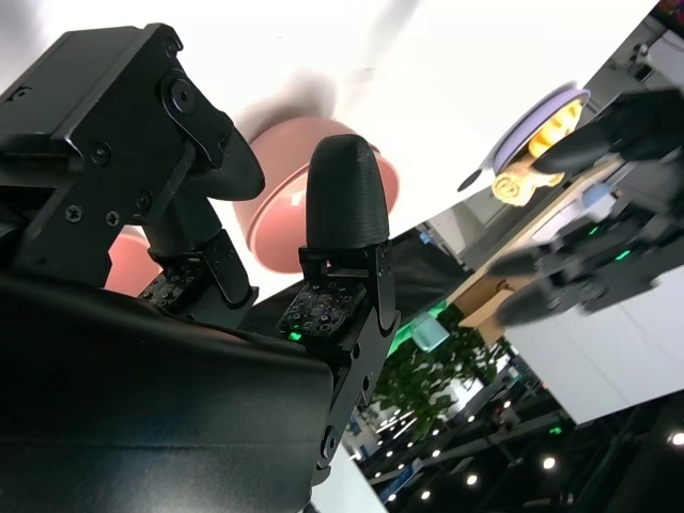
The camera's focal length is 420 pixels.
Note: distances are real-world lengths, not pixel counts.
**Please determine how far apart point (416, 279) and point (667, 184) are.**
Around 3.0 feet.

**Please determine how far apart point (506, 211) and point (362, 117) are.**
Around 5.7 feet.

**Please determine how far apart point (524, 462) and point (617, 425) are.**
Around 3.5 feet.

